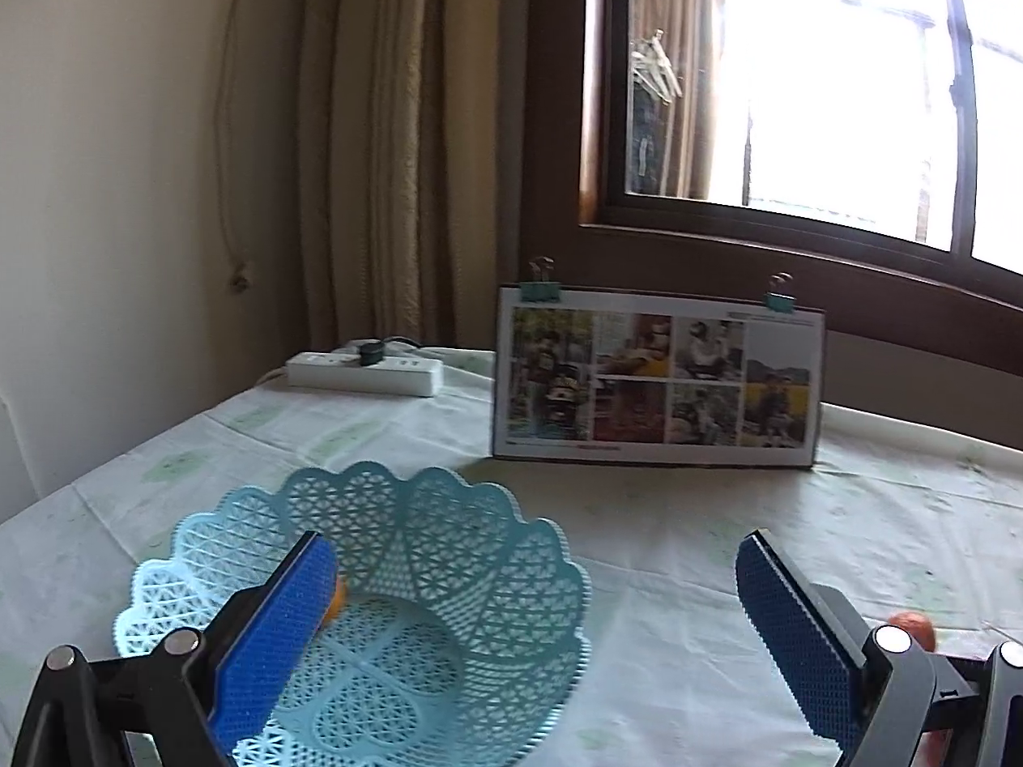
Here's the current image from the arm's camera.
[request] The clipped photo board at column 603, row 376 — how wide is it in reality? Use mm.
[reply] About 140 mm
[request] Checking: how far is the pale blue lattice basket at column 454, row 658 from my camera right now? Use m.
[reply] About 0.220 m
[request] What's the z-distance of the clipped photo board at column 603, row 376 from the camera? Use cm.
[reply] About 40.6 cm
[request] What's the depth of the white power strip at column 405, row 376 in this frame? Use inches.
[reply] About 20.7 in
